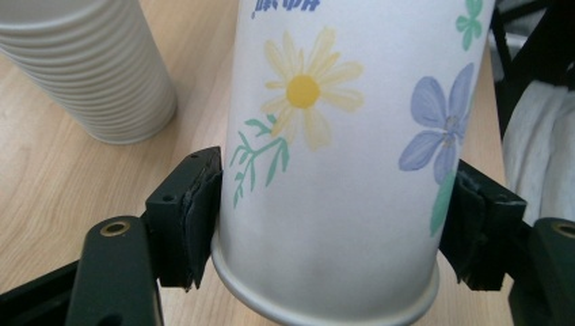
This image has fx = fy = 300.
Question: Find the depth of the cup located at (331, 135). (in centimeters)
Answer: 5.8 cm or so.

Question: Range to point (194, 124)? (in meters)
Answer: I'd estimate 0.227 m.

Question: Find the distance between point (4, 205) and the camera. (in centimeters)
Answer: Close to 19.1 cm.

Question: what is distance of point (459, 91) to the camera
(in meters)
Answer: About 0.059 m from the camera.

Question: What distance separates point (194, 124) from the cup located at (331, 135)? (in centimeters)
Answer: Looks like 18.9 cm.

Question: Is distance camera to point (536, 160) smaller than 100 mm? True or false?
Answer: False

